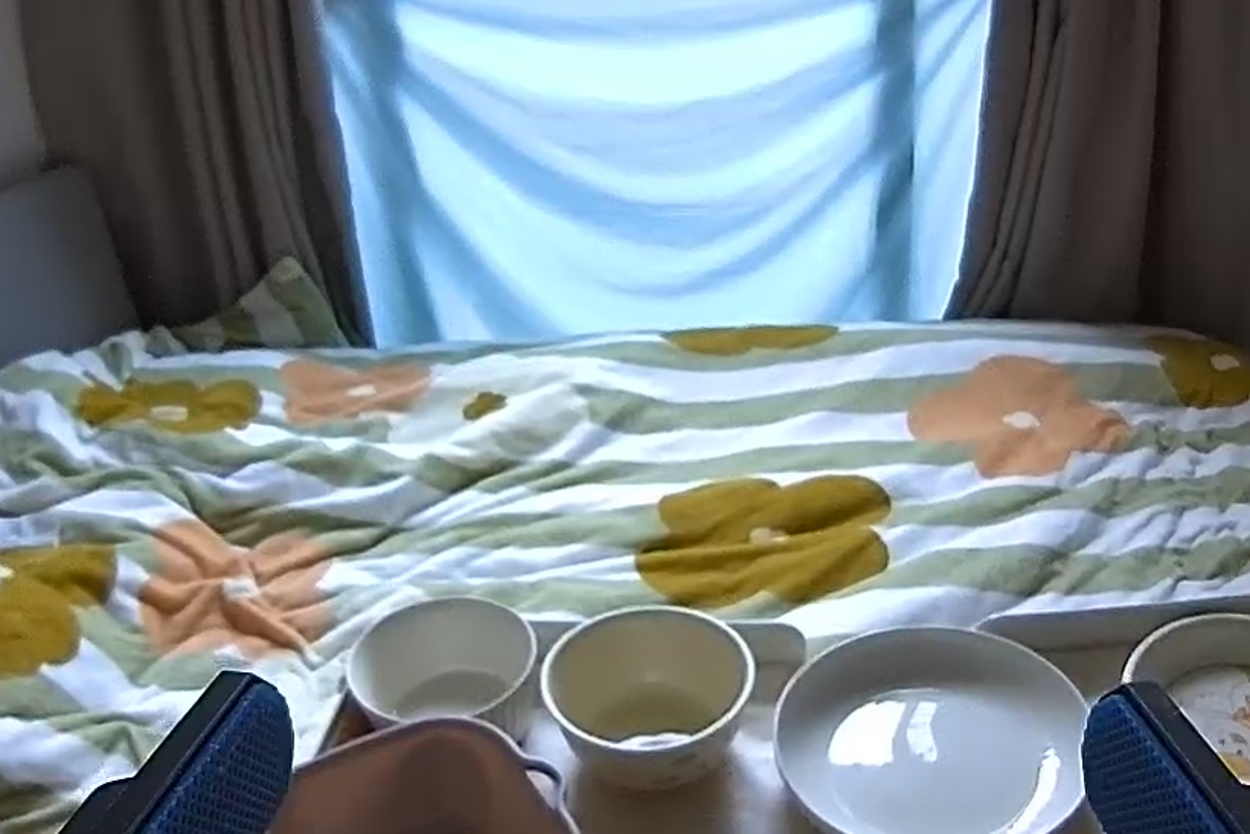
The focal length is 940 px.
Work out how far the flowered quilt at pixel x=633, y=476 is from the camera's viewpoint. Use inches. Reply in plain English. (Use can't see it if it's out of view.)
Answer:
It's about 43.8 inches away.
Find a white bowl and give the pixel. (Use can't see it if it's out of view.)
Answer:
x=442, y=662
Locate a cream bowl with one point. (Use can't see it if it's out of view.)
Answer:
x=648, y=697
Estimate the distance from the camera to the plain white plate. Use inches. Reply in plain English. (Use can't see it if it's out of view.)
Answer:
The camera is 19.5 inches from the plain white plate.
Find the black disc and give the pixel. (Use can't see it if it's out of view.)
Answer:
can't see it
